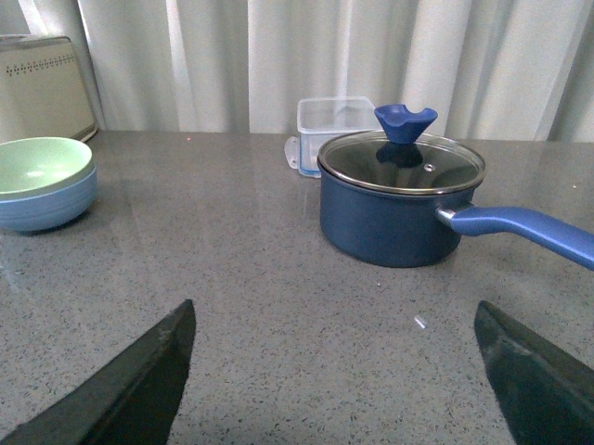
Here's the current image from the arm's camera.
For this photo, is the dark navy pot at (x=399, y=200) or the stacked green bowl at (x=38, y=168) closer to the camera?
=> the dark navy pot
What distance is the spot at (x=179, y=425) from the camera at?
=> 23.5 centimeters
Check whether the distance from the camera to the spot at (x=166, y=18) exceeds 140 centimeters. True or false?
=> false
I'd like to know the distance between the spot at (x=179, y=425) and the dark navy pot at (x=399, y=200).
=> 24.4 centimeters
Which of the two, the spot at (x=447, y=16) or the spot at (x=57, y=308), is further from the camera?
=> the spot at (x=447, y=16)
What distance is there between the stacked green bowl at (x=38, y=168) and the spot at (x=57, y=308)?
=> 25.4 centimeters
